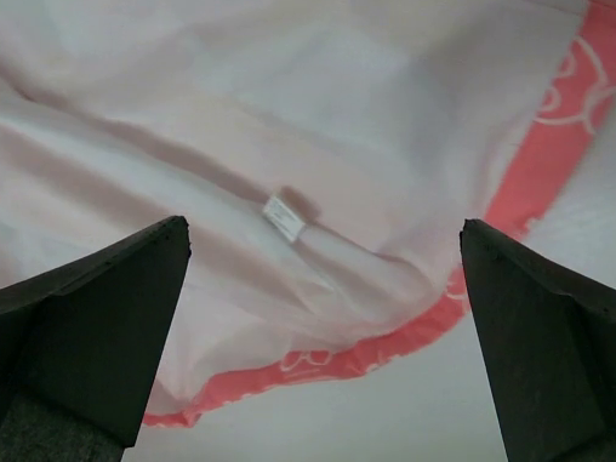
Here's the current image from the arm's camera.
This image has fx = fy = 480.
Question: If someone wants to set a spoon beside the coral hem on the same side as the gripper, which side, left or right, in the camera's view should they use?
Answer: Left

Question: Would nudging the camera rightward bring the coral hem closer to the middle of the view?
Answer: Yes

